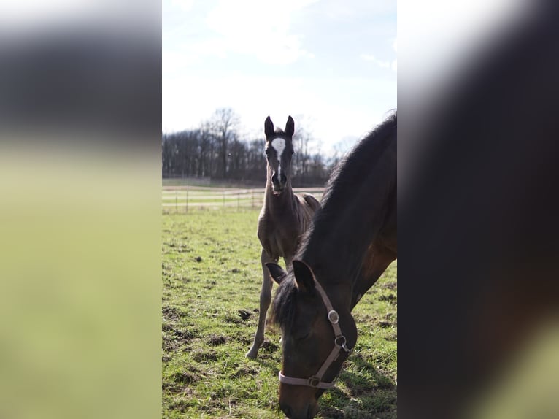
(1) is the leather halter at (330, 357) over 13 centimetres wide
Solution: yes
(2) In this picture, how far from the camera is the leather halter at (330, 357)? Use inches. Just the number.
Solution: 91.3
